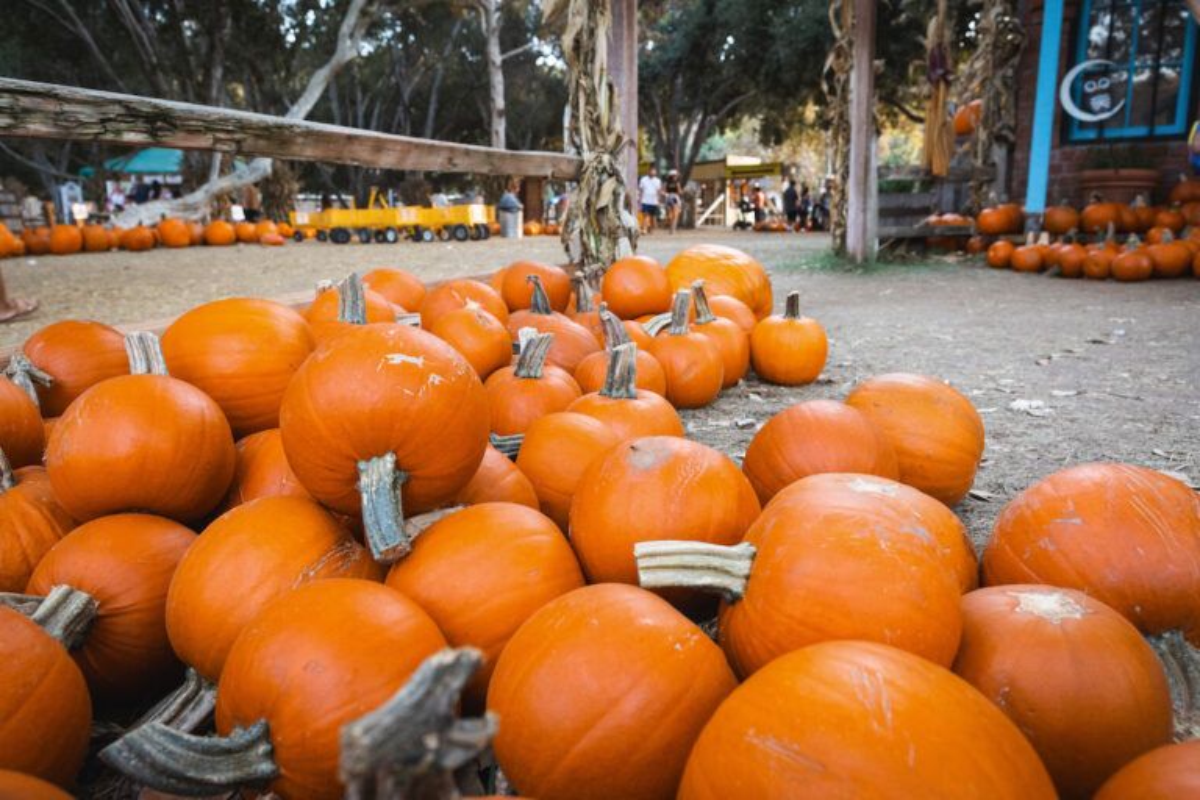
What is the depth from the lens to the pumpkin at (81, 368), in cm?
218.8
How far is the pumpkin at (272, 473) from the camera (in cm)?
182.5
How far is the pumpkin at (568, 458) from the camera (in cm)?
195.1
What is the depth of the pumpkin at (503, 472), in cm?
177.9
